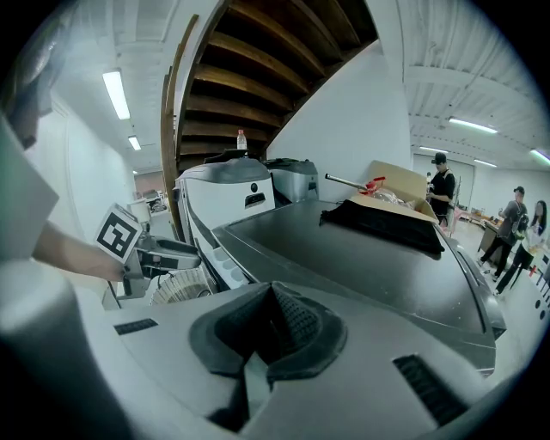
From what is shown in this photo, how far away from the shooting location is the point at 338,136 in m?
1.14

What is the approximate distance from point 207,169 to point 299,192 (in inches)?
30.40

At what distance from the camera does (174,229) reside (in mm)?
1519

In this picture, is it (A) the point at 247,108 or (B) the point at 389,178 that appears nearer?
(B) the point at 389,178

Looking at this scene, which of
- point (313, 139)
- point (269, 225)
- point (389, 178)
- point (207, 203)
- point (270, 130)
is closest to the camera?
point (269, 225)

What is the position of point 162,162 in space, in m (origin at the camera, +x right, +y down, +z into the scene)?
(-1.161, -0.573, 1.037)

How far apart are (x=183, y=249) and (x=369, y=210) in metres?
0.59

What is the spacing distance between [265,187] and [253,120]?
39.98 inches

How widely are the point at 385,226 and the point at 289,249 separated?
0.28 meters

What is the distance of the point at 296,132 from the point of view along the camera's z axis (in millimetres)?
1397

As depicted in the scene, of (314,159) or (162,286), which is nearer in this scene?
(162,286)

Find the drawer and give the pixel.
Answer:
(223, 255)

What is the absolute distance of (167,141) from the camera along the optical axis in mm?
996

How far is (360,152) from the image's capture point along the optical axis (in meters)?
1.07

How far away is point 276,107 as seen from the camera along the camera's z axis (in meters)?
1.19

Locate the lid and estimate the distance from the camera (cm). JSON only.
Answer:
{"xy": [362, 257], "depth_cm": 20.4}

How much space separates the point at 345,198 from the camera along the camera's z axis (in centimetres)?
131.9

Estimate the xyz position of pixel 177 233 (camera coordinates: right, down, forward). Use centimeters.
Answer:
(-112.9, 17.8, 129.6)

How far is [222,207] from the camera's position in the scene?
1.953ft
